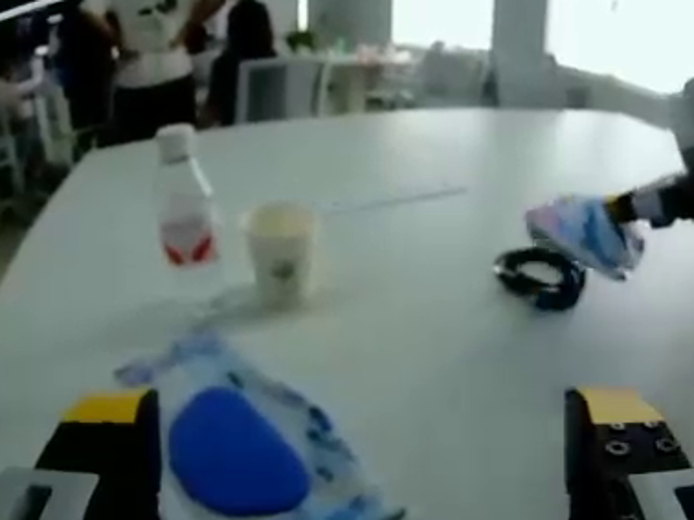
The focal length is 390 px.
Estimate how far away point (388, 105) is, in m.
2.730
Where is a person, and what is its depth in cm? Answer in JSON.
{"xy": [156, 21], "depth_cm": 137.2}
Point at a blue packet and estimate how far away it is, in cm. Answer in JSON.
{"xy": [581, 234], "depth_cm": 26.6}
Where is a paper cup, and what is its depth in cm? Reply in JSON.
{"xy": [281, 250], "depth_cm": 32.8}
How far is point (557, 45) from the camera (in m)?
2.347
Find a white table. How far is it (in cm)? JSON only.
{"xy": [436, 350], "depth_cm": 31.4}
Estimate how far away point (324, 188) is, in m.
0.618
